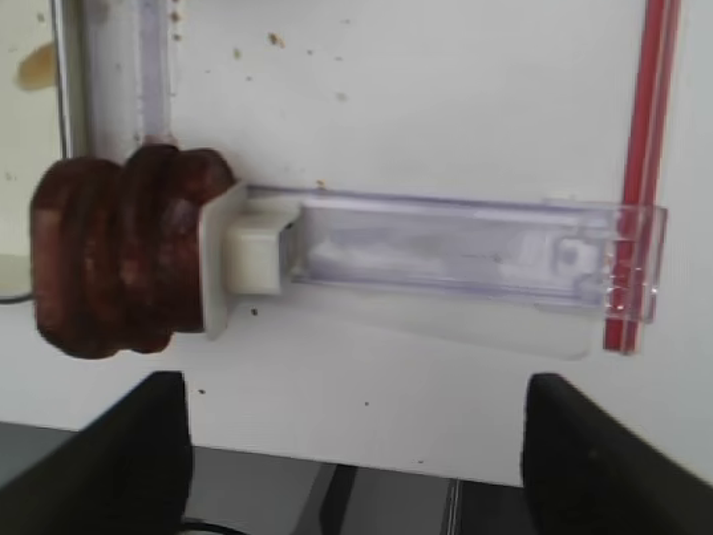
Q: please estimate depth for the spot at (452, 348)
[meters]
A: 0.232 m
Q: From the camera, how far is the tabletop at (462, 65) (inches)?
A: 8.2 in
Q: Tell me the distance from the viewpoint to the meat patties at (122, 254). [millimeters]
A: 175 mm
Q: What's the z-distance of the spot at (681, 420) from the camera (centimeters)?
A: 22.8 cm
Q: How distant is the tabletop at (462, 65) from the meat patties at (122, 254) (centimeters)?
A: 11.9 cm
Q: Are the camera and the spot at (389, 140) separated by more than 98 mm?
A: yep
